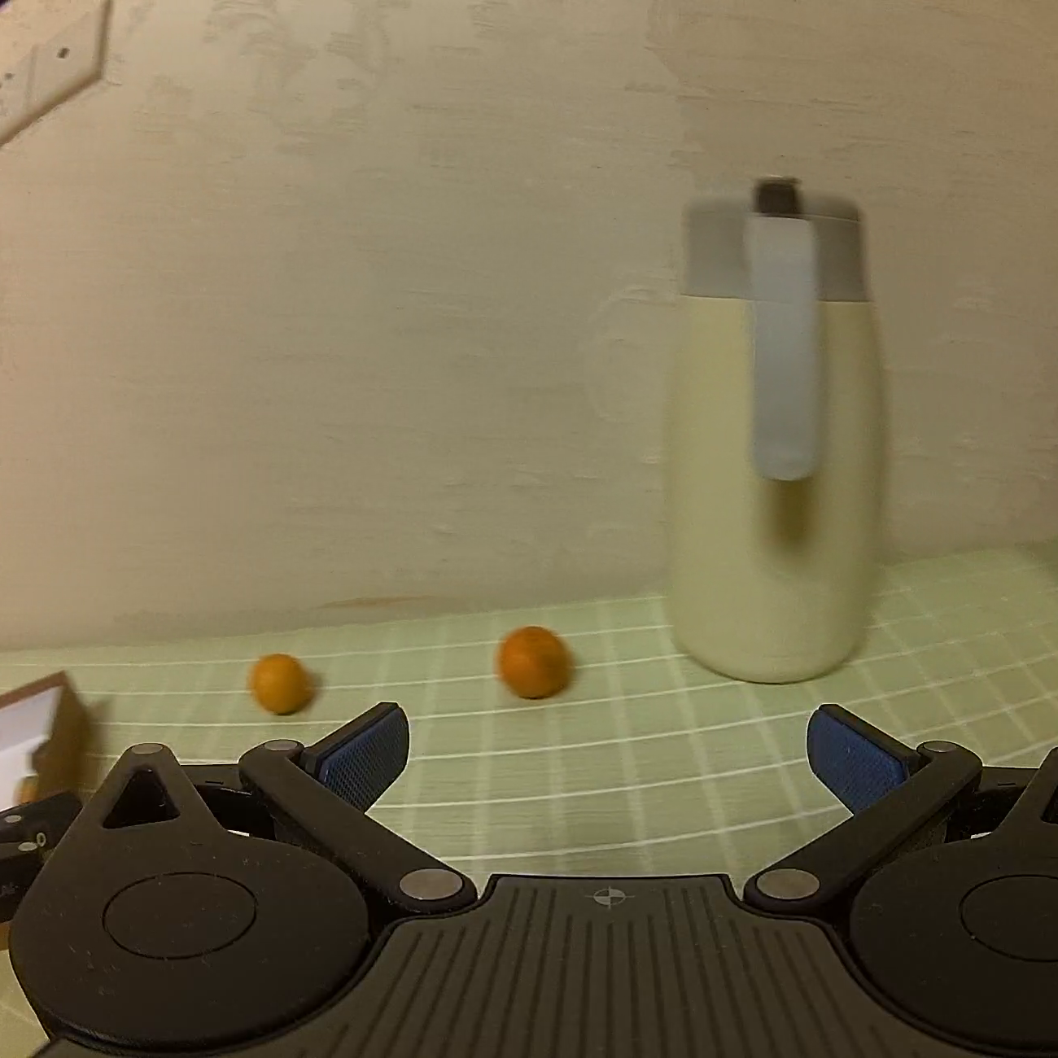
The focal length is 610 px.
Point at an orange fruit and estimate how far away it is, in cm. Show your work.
Location: (535, 662)
Endpoints: (496, 662), (571, 662)
Span in the image = 571 - 496 = 75 px
Physical span ~ 4.4 cm
Depth = focal length * physical span / span in the image = 610 * 4.4 / 75 = 35.8 cm
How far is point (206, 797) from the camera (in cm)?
7.5
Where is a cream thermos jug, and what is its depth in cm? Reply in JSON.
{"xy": [775, 402], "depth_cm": 23.0}
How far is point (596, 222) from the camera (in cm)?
34.8
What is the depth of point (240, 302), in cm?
34.0
